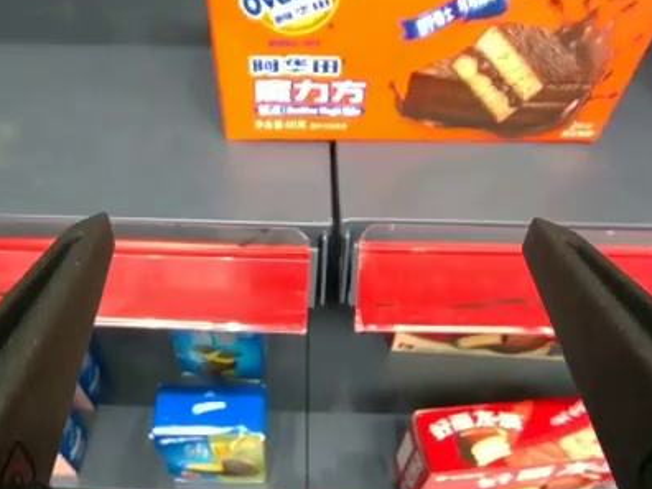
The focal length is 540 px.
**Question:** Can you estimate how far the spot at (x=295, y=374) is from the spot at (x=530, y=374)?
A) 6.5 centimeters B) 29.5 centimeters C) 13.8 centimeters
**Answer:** B

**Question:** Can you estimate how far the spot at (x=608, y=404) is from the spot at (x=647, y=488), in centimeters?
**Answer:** 1.4 centimeters

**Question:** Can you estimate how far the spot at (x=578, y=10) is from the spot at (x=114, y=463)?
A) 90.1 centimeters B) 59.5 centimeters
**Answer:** B

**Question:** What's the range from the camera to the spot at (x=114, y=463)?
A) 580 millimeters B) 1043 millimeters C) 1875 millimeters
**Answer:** A

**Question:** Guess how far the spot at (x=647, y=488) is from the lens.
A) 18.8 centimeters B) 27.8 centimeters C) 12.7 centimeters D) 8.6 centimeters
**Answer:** D

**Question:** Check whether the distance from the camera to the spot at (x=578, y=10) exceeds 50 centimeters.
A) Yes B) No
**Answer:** B

